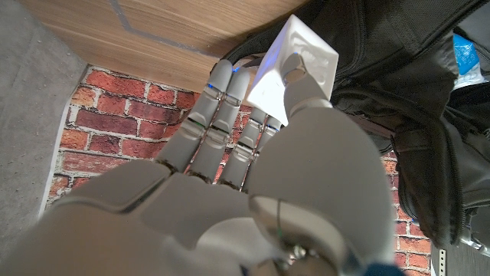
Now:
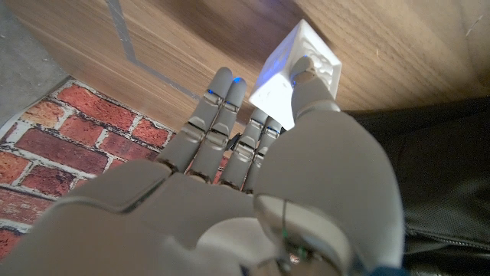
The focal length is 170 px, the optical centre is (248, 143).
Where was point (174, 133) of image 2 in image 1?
[178, 90]
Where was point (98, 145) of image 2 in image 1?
[126, 112]
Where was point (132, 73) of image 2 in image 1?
[131, 42]
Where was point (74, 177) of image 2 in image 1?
[119, 139]
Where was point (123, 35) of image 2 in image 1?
[117, 10]
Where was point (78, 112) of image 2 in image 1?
[104, 91]
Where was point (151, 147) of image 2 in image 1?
[165, 106]
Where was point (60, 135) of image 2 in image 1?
[99, 111]
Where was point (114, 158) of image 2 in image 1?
[141, 120]
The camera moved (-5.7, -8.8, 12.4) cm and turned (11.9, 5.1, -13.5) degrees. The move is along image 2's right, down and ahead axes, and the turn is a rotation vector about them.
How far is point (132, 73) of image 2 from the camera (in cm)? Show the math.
Match in image 1: (131, 42)
Lens distortion: small, but non-square pixels can throw off triangulation
Estimated depth ≈ 32.9 cm
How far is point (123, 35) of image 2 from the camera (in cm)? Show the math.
Match in image 1: (117, 10)
Lens distortion: small, but non-square pixels can throw off triangulation
Estimated depth ≈ 24.7 cm
